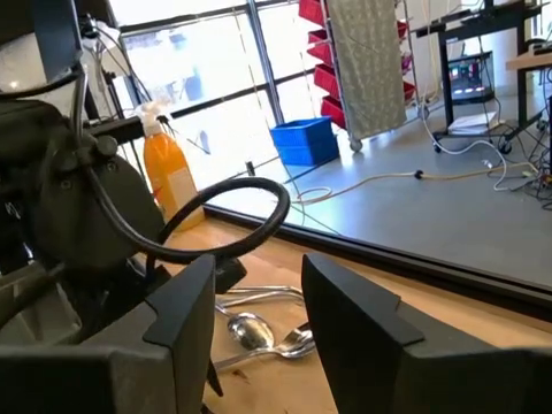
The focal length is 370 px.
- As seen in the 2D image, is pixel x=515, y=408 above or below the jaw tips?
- Below
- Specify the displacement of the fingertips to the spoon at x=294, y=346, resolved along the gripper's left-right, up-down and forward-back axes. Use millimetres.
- Right by 52 mm, down by 189 mm, forward by 187 mm
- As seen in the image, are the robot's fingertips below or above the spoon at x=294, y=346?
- Above
